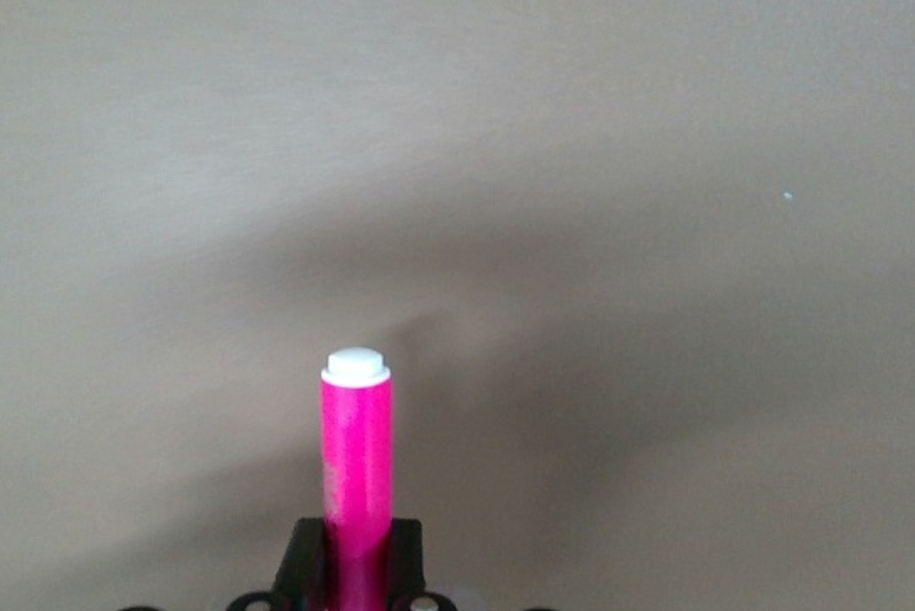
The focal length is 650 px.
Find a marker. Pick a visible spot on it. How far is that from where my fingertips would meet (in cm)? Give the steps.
Where the fingertips would meet: at (356, 558), depth ≈ 16.4 cm
Marker: at (355, 381), depth ≈ 14.0 cm
Forward = object depth - fingertip depth = 14.0 - 16.4 = -2.4 cm
Right of the fingertips ≈ 0.1 cm
Down from the fingertips ≈ -4.7 cm
Straight-line distance = sqrt(forward^2 + right^2 + down^2) = sqrt((-2.4)^2 + 0.1^2 + (-4.7)^2) = 5.3 cm
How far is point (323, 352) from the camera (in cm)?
20.0
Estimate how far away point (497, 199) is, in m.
0.193
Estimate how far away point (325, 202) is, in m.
0.192
